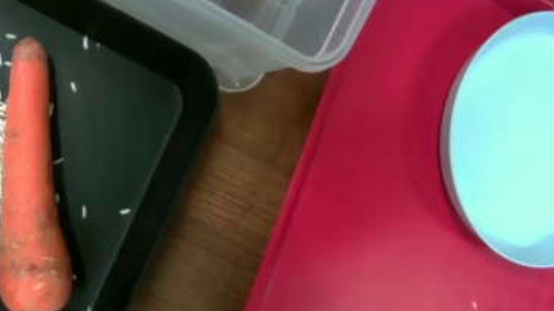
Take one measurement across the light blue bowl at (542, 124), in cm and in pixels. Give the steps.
True span: about 18.6 cm
Edges: (542, 12), (542, 266)
Span in pixels = 266 - 12 = 254 px
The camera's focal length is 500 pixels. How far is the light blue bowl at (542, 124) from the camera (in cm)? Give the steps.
Depth = focal length * true span / span in pixels = 500 * 18.6 / 254 = 36.6 cm
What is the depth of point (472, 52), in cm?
35.8
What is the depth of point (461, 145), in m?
0.36
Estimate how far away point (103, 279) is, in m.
0.29
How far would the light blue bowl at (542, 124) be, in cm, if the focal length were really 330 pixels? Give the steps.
Depth = focal length * true span / span in pixels = 330 * 18.6 / 254 = 24.2 cm
